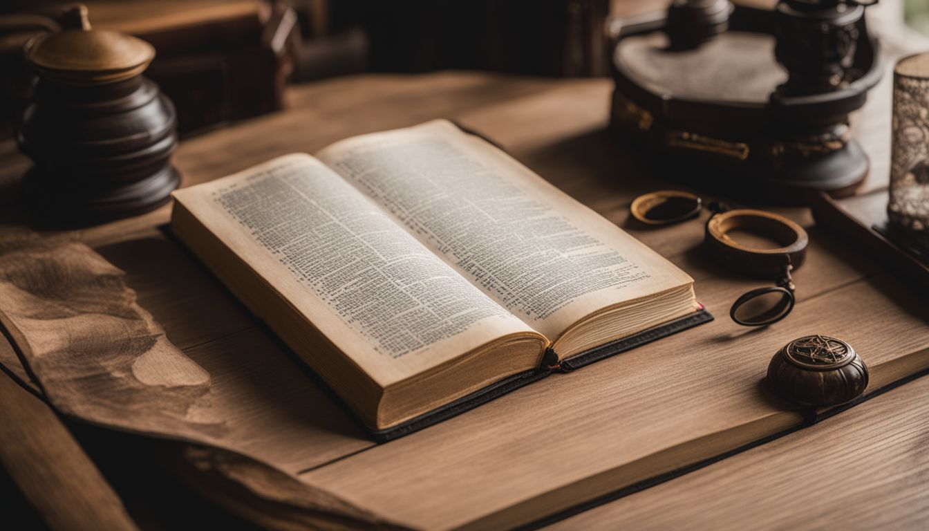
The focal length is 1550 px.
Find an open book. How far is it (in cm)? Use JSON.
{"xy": [427, 269], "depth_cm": 86.4}
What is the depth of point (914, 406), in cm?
83.0
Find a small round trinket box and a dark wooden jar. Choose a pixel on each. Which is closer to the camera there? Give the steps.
Small round trinket box: pixel (818, 372), depth ≈ 80.8 cm
Dark wooden jar: pixel (95, 126), depth ≈ 96.0 cm
Compare the depths: 80.8 < 96.0
Answer: small round trinket box
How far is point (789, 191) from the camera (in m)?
0.99
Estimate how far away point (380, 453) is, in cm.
78.4
